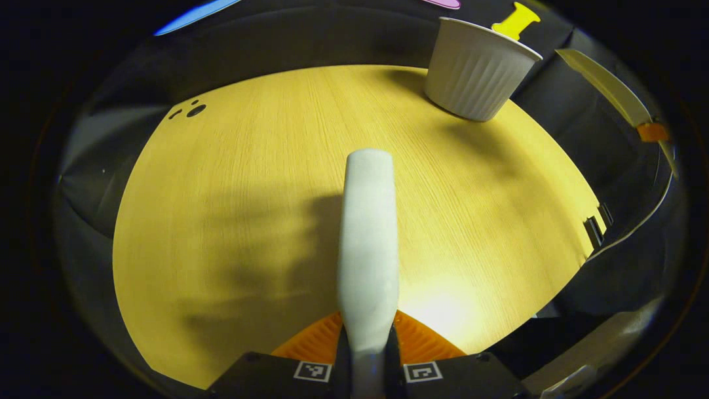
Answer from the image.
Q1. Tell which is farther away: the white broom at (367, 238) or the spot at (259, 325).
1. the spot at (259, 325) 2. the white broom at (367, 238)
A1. 1.

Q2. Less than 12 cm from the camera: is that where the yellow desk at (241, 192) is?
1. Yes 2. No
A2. 2.

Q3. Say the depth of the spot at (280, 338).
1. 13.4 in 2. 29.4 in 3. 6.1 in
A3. 3.

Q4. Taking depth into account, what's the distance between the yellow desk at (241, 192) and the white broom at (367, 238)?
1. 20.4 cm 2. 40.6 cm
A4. 1.

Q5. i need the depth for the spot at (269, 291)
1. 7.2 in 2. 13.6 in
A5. 1.

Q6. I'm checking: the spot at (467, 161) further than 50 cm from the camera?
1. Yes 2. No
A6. 2.

